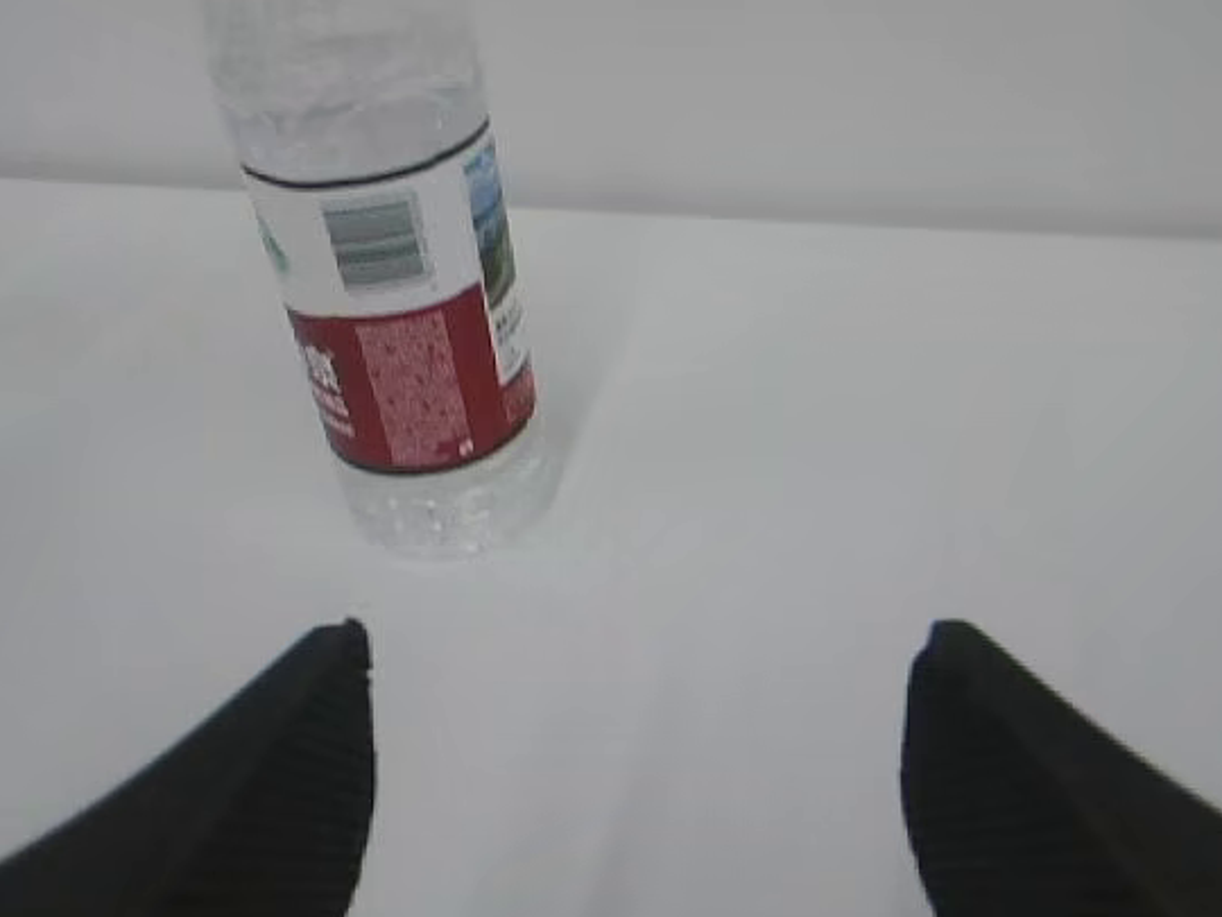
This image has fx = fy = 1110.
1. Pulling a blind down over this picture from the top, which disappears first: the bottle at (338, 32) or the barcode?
the bottle
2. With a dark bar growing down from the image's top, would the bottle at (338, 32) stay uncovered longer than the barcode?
no
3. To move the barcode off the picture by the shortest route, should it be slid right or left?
left
